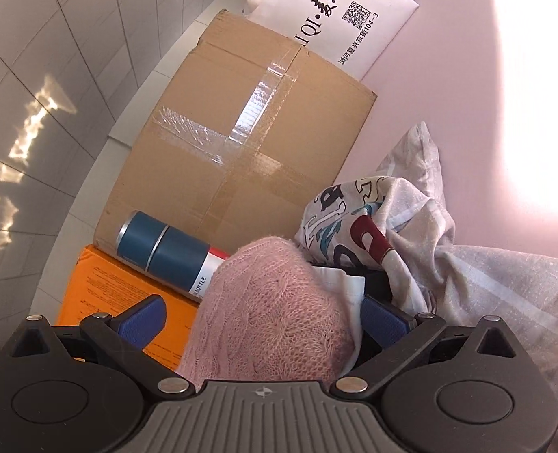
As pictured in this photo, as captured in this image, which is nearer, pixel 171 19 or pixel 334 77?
pixel 334 77

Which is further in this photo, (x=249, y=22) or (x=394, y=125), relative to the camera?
(x=249, y=22)

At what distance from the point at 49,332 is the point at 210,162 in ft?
1.18

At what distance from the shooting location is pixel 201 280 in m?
0.34

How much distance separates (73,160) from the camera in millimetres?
2948

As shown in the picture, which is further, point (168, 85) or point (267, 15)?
point (267, 15)

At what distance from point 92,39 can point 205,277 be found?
115.16 inches

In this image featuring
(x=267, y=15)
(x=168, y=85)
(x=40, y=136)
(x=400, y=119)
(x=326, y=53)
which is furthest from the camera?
(x=40, y=136)

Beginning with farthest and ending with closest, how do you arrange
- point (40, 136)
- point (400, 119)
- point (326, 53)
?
point (40, 136) > point (326, 53) > point (400, 119)

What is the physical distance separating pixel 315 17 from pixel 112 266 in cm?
52.6

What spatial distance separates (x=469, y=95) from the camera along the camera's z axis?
0.700 ft

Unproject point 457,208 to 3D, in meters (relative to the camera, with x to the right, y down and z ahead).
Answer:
(0.122, -0.012, 0.181)

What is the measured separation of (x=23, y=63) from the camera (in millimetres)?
1349

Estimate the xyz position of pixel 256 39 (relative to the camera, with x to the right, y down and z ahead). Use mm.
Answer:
(-29, -276, 387)

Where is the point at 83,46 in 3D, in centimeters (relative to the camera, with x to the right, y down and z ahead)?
(-173.0, -163.5, 194.5)

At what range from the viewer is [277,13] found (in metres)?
0.43

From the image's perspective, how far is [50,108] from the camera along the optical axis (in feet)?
6.62

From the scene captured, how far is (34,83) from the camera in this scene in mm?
1606

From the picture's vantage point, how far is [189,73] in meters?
0.38

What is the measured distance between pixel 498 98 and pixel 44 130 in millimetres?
3107

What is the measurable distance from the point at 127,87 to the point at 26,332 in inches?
165.00

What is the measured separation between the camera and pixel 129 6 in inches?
86.10

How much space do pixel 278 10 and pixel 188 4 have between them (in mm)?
4213
